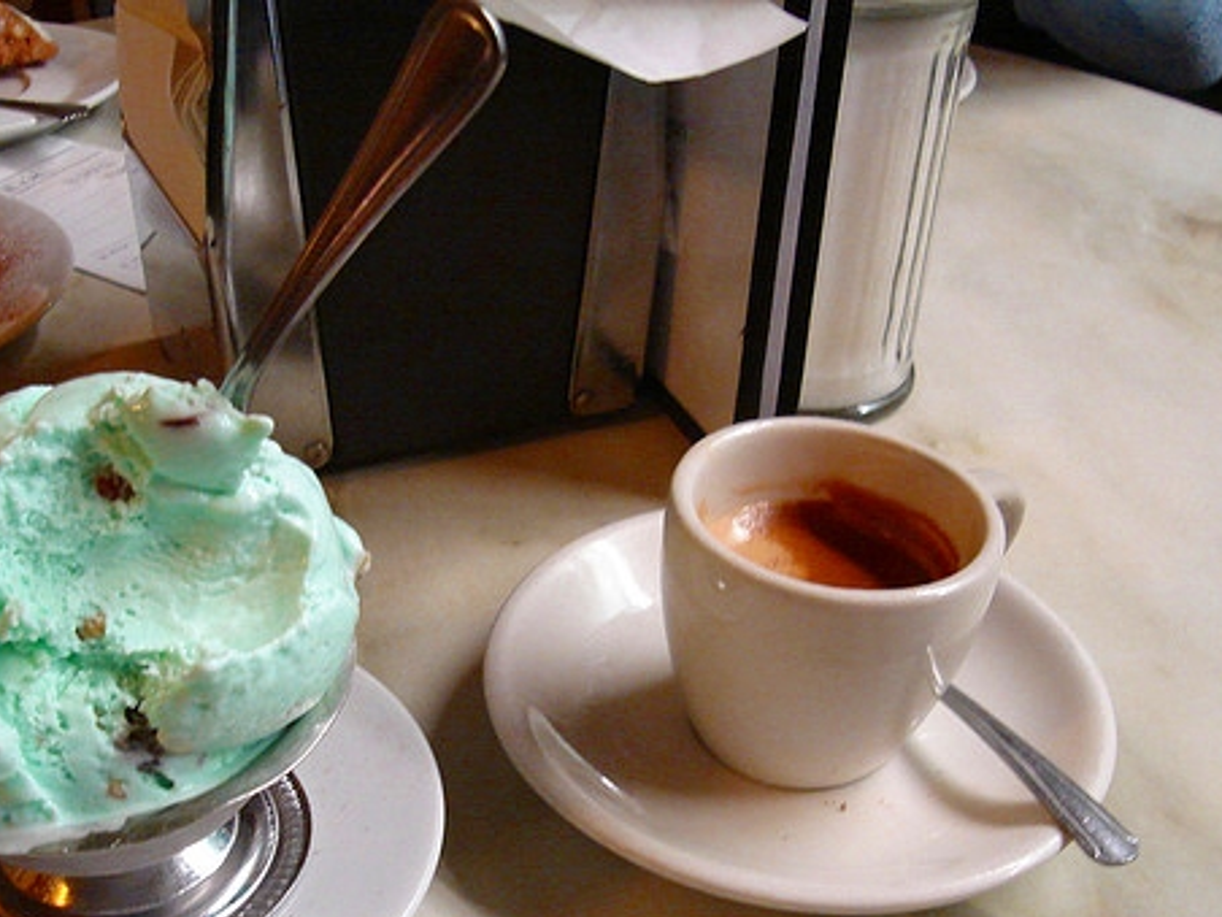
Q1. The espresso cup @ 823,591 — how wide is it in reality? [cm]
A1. 7.0 centimetres

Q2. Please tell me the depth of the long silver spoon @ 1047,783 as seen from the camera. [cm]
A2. 42.9 centimetres

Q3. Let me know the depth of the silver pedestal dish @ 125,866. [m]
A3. 0.397 metres

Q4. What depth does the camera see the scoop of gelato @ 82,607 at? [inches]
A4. 15.1 inches

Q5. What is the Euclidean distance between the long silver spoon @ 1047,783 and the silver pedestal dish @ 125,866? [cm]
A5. 19.1 centimetres

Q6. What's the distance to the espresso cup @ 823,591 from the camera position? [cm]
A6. 41.0 centimetres

